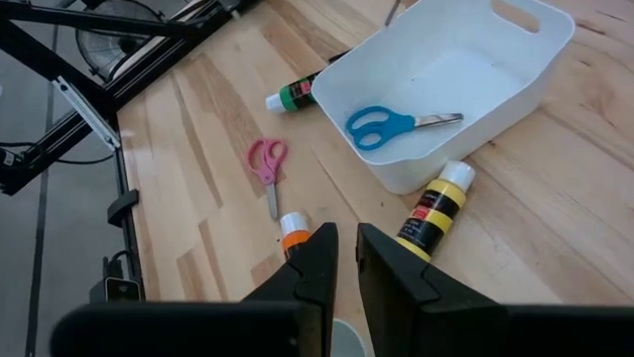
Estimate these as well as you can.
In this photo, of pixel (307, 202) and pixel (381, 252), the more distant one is pixel (307, 202).
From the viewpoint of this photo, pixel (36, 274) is 1.9 meters away.
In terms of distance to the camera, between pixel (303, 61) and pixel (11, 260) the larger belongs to pixel (11, 260).
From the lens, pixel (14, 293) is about 1.9 meters away.
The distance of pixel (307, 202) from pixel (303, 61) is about 0.2 meters.
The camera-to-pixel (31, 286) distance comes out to 1.9 meters.
